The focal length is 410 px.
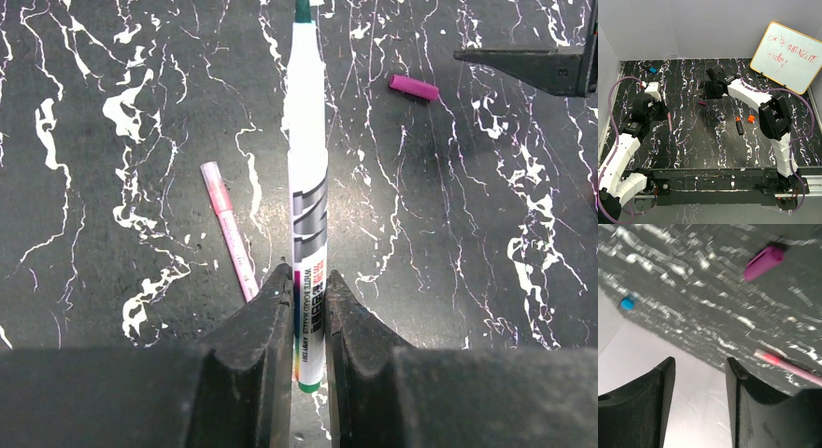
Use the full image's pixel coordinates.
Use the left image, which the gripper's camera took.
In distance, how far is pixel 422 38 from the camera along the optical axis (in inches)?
14.20

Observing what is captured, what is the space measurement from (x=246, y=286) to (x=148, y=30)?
0.698 feet

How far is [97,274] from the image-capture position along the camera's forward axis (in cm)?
29.1

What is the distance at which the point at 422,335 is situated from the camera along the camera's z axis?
0.327 metres

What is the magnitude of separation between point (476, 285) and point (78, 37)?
1.225ft

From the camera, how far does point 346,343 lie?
0.260 feet

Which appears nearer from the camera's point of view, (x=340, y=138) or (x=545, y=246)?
(x=340, y=138)

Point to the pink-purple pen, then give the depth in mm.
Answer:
(228,228), 302 mm

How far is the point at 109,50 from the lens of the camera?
1.021ft

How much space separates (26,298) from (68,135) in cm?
11.8

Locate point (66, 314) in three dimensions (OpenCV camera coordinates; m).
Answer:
(-0.161, 0.063, 0.285)

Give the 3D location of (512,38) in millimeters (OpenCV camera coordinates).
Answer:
(206, -179, 379)

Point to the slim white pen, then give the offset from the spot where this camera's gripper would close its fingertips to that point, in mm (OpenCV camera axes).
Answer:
(307, 168), offset (-2, -33, -51)

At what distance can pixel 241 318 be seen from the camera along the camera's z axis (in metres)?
0.096

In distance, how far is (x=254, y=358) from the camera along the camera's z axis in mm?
69

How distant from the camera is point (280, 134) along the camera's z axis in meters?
0.327

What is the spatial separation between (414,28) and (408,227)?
0.596 ft

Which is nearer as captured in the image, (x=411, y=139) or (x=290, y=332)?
(x=290, y=332)

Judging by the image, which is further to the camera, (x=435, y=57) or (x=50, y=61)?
(x=435, y=57)
